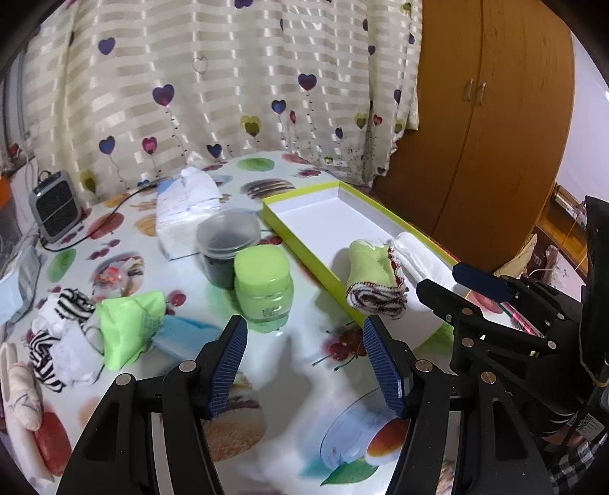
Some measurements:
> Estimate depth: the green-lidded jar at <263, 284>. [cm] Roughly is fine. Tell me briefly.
19 cm from the camera.
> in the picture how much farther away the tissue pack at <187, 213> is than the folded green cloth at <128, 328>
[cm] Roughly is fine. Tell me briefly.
Looks like 8 cm.
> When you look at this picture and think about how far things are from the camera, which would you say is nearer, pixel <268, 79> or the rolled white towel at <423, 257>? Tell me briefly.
It's the rolled white towel at <423, 257>.
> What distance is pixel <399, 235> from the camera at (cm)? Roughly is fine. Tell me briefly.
30 cm.
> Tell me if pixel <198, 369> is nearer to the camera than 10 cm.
Yes.
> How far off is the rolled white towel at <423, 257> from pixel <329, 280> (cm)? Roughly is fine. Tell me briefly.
That's roughly 13 cm.
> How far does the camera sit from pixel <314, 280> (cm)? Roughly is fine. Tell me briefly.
Estimated at 27 cm.
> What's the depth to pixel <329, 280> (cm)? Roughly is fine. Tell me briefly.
24 cm.
